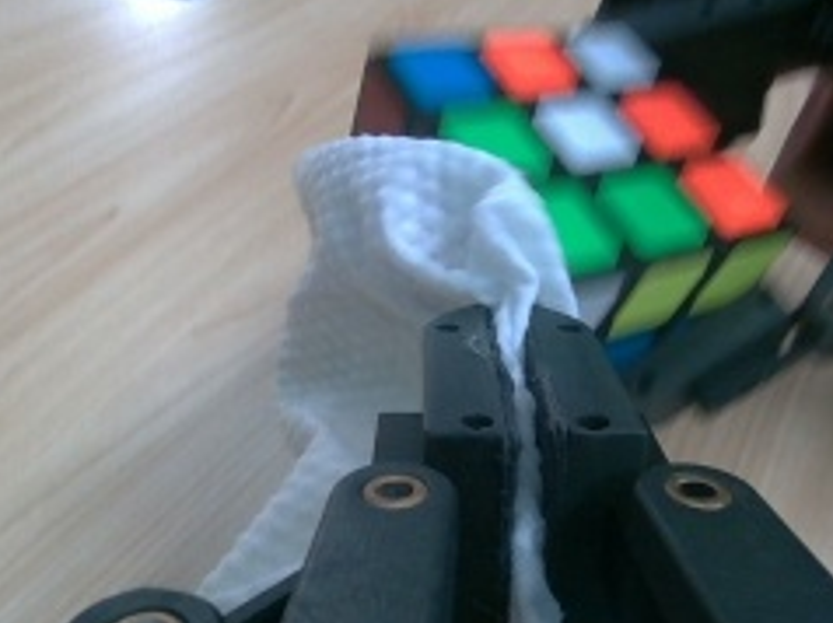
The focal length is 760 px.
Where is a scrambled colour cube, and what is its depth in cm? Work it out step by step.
Location: (582, 152)
Edges: (445, 40), (735, 298)
Apparent span = √((735 − 445)² + (298 − 40)²) = 388 px
Real span ≈ 6.8 cm
Distance from the camera = focal length × real span / apparent span = 760 × 6.8 / 388 = 13.3 cm
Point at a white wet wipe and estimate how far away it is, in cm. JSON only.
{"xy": [407, 295], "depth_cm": 11.4}
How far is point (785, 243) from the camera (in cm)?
12.6
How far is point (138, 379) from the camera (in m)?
0.220
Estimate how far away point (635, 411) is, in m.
0.078
